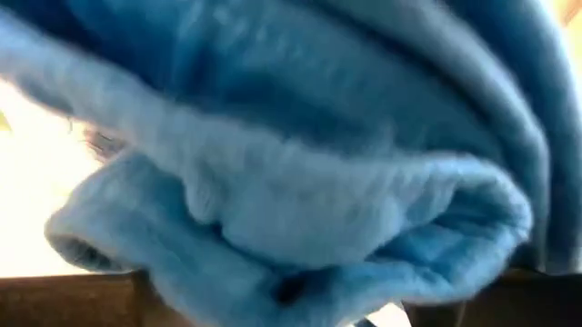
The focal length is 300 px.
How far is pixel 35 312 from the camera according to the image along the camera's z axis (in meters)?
0.038

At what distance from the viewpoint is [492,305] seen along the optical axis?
56 millimetres

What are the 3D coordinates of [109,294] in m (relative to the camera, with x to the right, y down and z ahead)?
(-0.022, 0.016, 0.035)

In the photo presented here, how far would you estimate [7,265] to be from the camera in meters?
0.336

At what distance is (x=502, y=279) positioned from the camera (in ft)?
0.191

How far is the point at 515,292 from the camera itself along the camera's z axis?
0.051 m

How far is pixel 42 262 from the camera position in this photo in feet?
1.087

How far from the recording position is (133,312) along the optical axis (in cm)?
3.7

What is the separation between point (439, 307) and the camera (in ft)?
0.232

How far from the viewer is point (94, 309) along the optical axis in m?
0.036
